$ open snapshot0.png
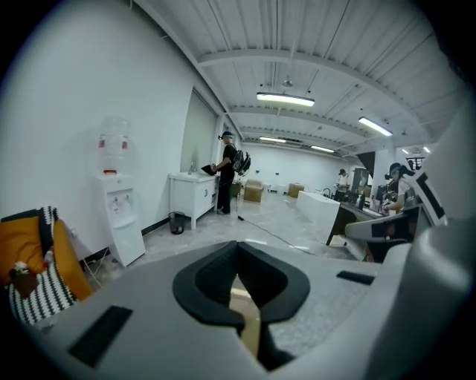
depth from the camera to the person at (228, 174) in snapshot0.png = 2.23 metres
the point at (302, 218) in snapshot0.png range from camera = 2.61 metres
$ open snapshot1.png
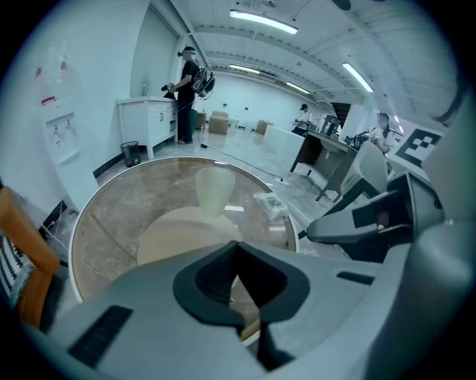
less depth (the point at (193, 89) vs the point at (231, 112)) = The point at (193, 89)
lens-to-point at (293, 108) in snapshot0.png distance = 2.57 metres
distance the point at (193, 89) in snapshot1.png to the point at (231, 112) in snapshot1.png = 4.12 metres
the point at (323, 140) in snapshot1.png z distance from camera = 1.16 metres
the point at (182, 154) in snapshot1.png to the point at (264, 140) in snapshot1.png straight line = 2.88 metres
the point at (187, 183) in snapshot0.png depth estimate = 1.55 metres
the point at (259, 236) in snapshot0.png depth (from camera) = 1.67 metres
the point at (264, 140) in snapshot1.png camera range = 3.58 metres
